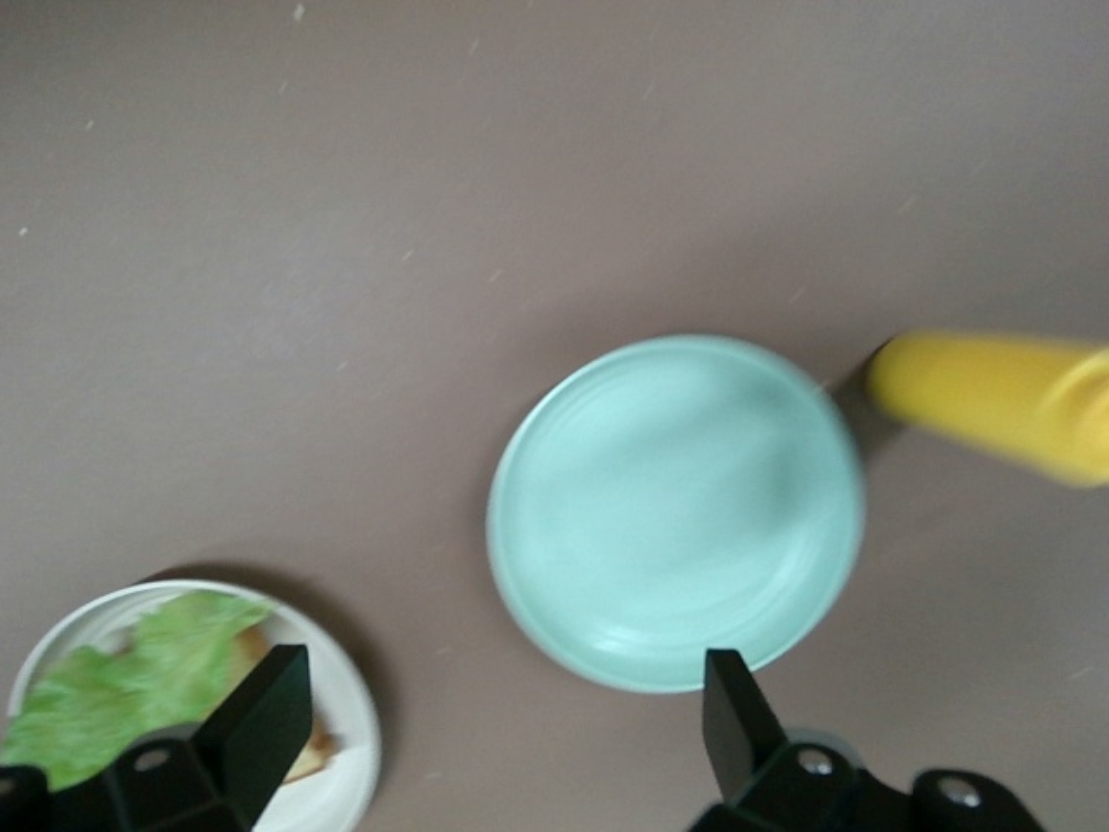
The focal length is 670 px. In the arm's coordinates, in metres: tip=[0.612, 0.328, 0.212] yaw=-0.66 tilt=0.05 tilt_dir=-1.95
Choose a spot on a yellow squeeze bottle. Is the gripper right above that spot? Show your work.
Yellow squeeze bottle: pixel (1026, 399)
Where the gripper would land: (530, 469)
Error right in the picture ≈ 0.190 m
Error up in the picture ≈ 0.051 m
Picture right, in the arm's axes = (cos(yaw), sin(yaw)) = (cos(-0.66), sin(-0.66)) = (0.790, -0.613)
Picture up, in the arm's axes = (-sin(yaw), cos(yaw)) = (0.613, 0.790)
Move = error right × picture right + error up × picture up = 0.190 × (0.790, -0.613) + 0.051 × (0.613, 0.790) = (0.181, -0.076) m
New position = tip + move = (0.612, 0.328) + (0.181, -0.076) = (0.793, 0.252) m
Length of the move = √(0.181² + (-0.076)²) = 0.196 m
Lined up (within 0.02 m)? 0.196 ≥ 0.02, so no
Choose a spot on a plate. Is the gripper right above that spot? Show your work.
Plate: pixel (676, 498)
Where the gripper would land: (530, 469)
Error right in the picture ≈ 0.082 m
Error up in the picture ≈ -0.020 m
Picture right, in the arm's axes = (cos(yaw), sin(yaw)) = (cos(-0.66), sin(-0.66)) = (0.790, -0.613)
Picture up, in the arm's axes = (-sin(yaw), cos(yaw)) = (0.613, 0.790)
Move = error right × picture right + error up × picture up = 0.082 × (0.790, -0.613) + (-0.020) × (0.613, 0.790) = (0.053, -0.066) m
New position = tip + move = (0.612, 0.328) + (0.053, -0.066) = (0.665, 0.262) m
Length of the move = √(0.053² + (-0.066)²) = 0.085 m
Lined up (within 0.02 m)? 0.085 ≥ 0.02, so no
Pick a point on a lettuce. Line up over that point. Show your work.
Lettuce: pixel (97, 701)
Where the gripper would land: (530, 469)
Error right in the picture ≈ -0.230 m
Error up in the picture ≈ -0.116 m
Picture right, in the arm's axes = (cos(yaw), sin(yaw)) = (cos(-0.66), sin(-0.66)) = (0.790, -0.613)
Picture up, in the arm's axes = (-sin(yaw), cos(yaw)) = (0.613, 0.790)
Move = error right × picture right + error up × picture up = -0.230 × (0.790, -0.613) + (-0.116) × (0.613, 0.790) = (-0.253, 0.049) m
New position = tip + move = (0.612, 0.328) + (-0.253, 0.049) = (0.359, 0.377) m
Length of the move = √((-0.253)² + 0.049²) = 0.258 m
Lined up before moving (within 0.02 m)? 0.258 ≥ 0.02, so no
